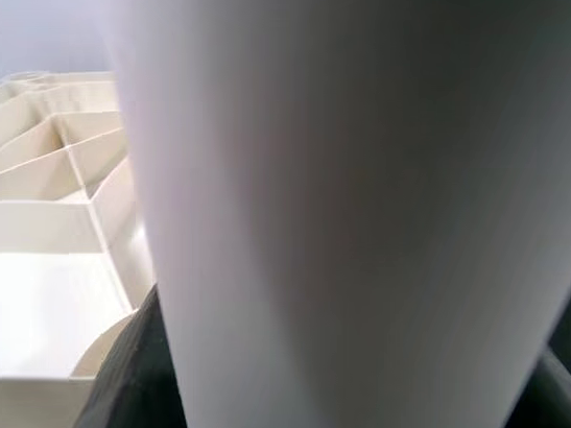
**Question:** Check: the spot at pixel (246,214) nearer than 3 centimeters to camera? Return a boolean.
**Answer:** False

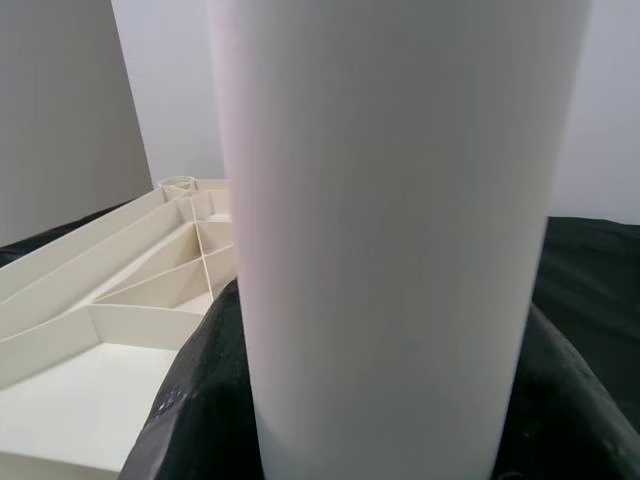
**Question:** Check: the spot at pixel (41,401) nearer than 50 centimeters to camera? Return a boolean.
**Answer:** True

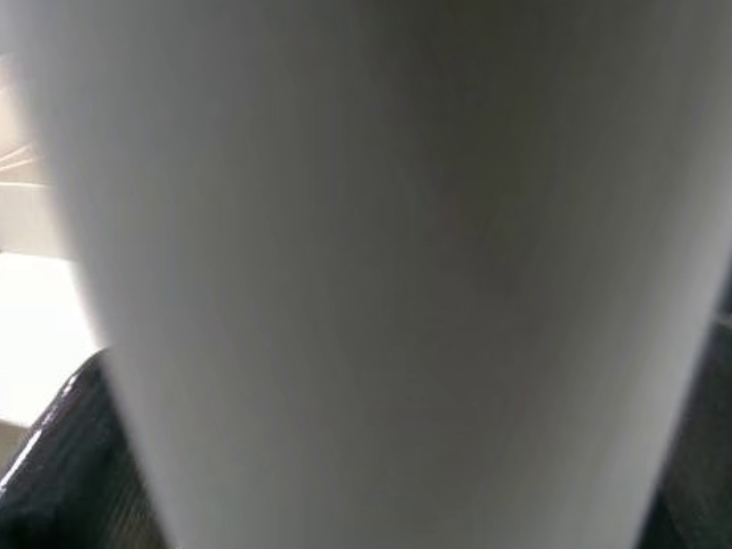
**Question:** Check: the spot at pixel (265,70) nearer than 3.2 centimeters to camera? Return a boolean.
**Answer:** False

